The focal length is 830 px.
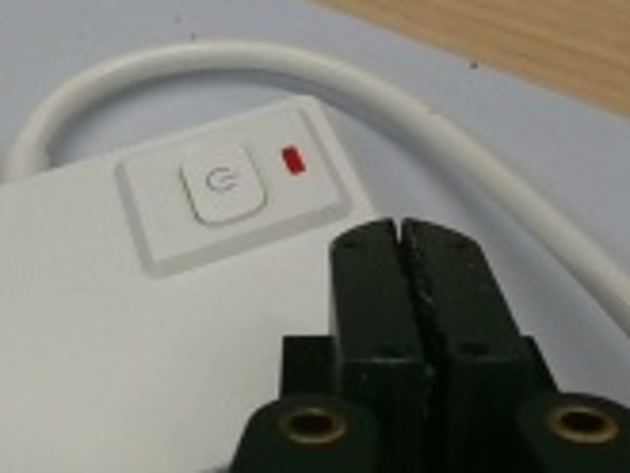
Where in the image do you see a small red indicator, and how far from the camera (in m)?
[292, 162], 0.156 m

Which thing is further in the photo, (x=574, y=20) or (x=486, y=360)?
(x=574, y=20)

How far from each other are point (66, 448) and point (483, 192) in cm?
10.2

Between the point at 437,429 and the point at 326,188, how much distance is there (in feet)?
0.255

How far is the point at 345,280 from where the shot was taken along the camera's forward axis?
0.093 metres

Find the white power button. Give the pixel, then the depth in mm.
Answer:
(219,188), 152 mm

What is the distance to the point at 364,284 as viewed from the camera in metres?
0.092

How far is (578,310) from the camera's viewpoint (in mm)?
165

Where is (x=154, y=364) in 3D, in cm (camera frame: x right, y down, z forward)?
(-2.6, 2.1, 13.4)

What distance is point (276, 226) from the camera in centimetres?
14.7

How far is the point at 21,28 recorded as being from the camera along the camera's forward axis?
0.740ft

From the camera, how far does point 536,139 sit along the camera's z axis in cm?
19.1

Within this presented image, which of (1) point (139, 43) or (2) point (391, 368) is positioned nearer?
(2) point (391, 368)

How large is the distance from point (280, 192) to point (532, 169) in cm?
6.5

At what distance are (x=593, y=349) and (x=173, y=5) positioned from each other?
143 millimetres

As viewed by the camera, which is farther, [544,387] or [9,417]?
[9,417]

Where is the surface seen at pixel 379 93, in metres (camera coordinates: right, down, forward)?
(0.015, -0.033, 0.190)

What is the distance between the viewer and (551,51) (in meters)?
0.239

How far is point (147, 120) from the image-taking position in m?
0.200
